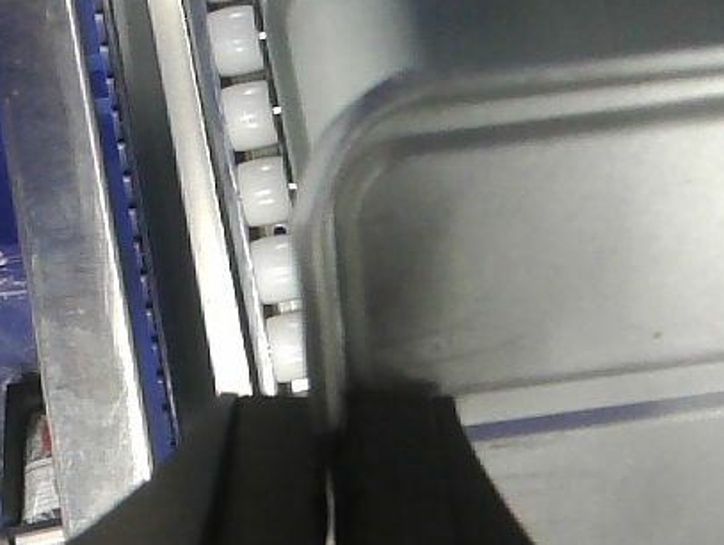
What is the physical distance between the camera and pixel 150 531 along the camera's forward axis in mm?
79

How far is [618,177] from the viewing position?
0.404 ft

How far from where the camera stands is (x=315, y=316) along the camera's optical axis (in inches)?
4.47

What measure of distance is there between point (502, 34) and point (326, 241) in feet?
0.968

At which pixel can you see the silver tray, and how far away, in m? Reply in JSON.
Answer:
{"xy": [621, 344], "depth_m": 0.132}

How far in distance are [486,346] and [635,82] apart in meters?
0.041

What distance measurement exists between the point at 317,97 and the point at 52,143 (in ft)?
0.368

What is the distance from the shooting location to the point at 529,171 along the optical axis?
0.121m

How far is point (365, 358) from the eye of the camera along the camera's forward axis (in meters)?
0.118

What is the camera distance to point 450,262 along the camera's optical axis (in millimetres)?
122

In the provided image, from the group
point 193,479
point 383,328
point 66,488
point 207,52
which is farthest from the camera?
point 207,52

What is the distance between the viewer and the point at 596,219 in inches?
4.91

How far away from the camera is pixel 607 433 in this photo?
0.457ft

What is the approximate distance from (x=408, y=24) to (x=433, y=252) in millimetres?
281

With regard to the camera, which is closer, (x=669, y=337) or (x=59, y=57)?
(x=669, y=337)

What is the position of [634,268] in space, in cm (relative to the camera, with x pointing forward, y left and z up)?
(12.9, -3.9, 0.1)

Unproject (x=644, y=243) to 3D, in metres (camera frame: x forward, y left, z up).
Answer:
(0.128, -0.040, 0.004)
